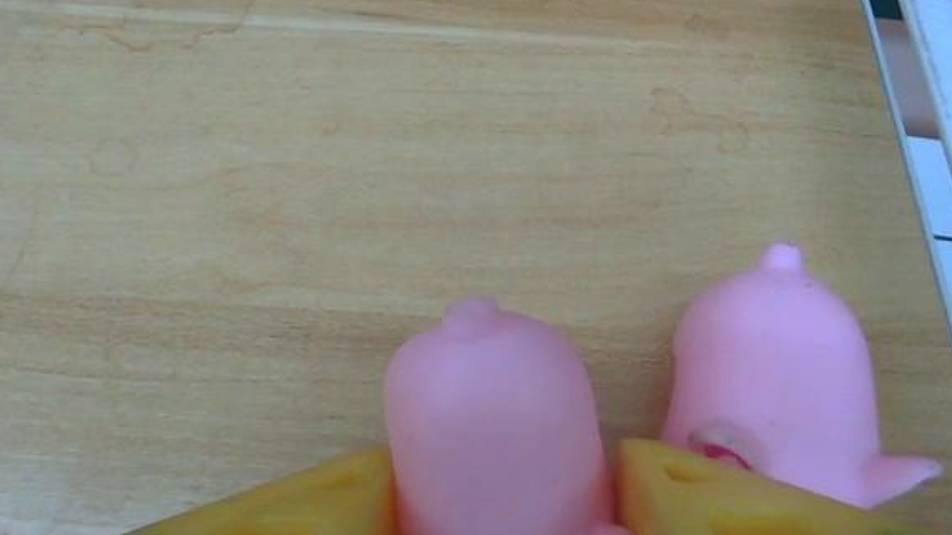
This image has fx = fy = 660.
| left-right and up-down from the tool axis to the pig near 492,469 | left: 0 cm and up: 1 cm |
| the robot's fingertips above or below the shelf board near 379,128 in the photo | below |
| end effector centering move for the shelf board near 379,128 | left: 3 cm and up: 3 cm |
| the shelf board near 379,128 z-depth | 14 cm |
